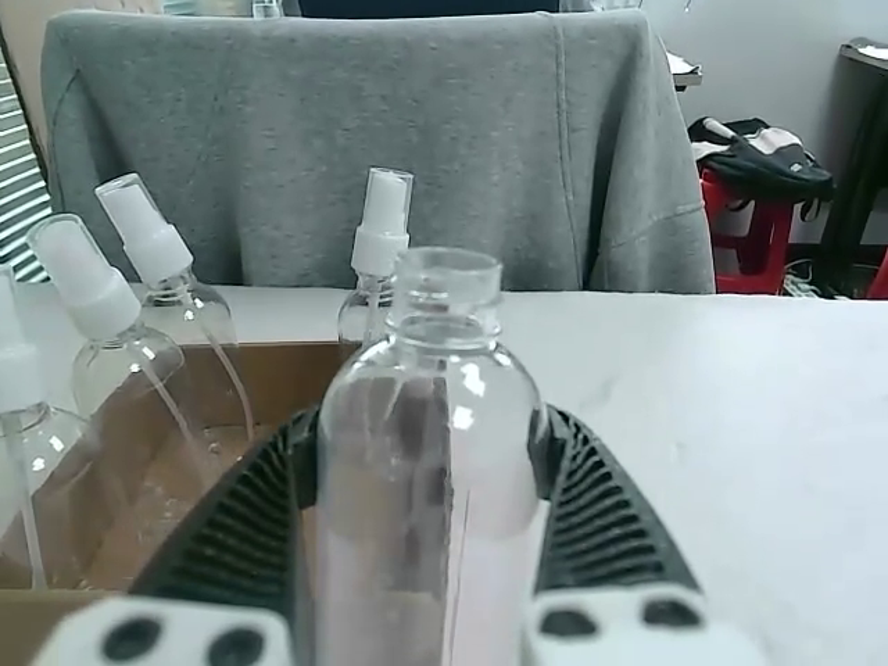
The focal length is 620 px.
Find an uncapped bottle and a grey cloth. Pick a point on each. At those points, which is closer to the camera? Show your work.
Uncapped bottle: at (432, 459), depth ≈ 11.7 cm
Grey cloth: at (418, 139), depth ≈ 47.2 cm
Depths: 11.7 < 47.2
Answer: uncapped bottle
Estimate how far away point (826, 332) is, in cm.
45.0
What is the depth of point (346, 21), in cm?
43.9
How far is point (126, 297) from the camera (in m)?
0.231
